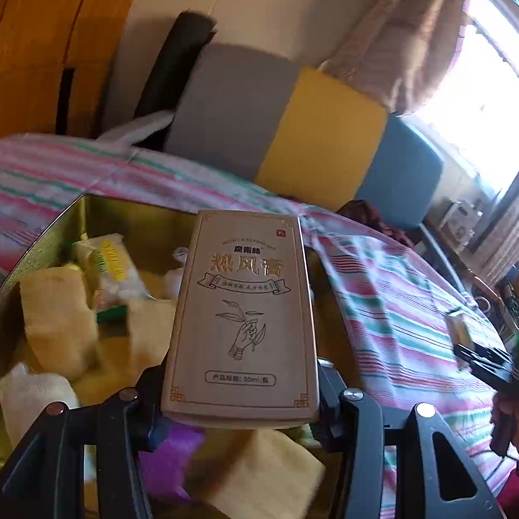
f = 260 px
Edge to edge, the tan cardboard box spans 49 mm.
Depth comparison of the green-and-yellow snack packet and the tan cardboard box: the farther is the green-and-yellow snack packet.
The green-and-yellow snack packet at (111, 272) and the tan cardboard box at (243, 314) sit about 156 mm from each other.
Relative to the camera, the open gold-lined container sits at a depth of 164 mm.
